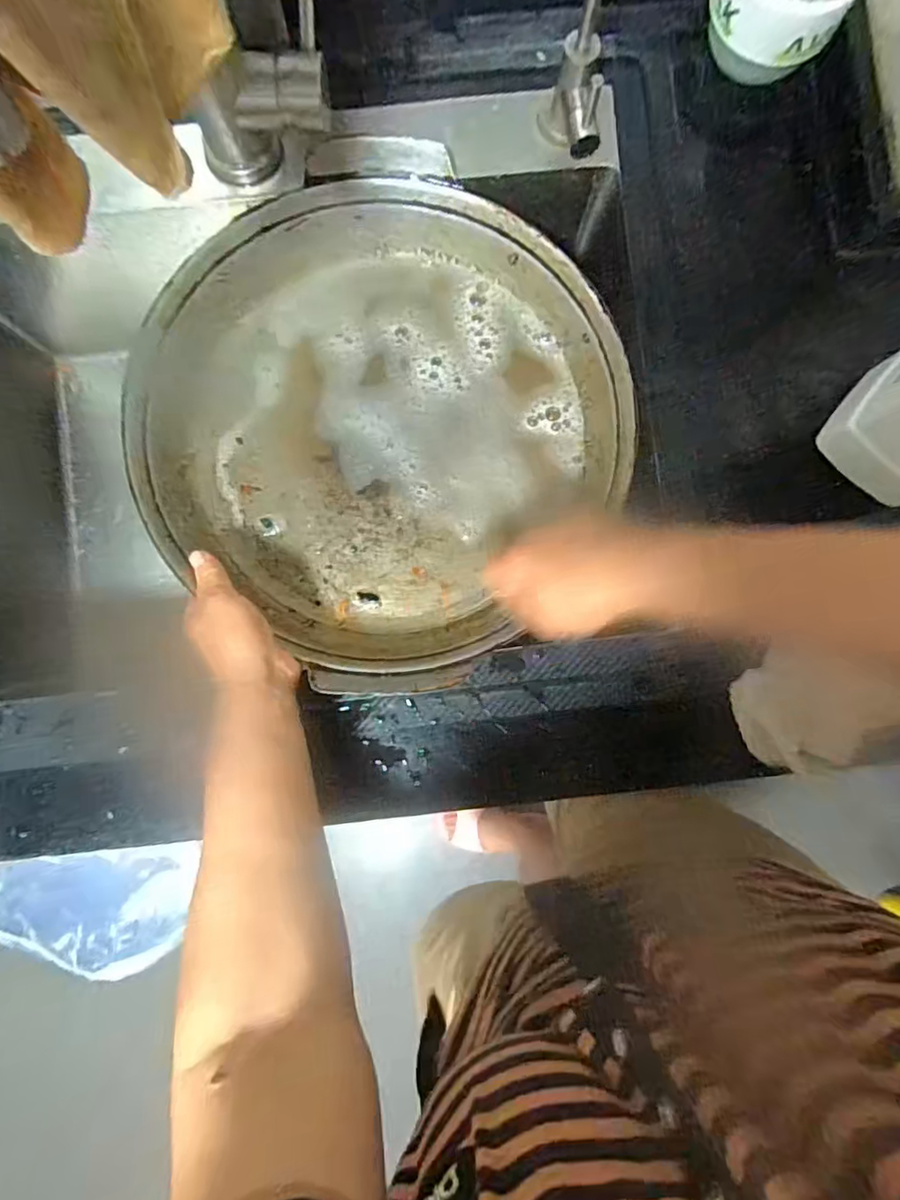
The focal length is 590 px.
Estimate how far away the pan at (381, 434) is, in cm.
43.2
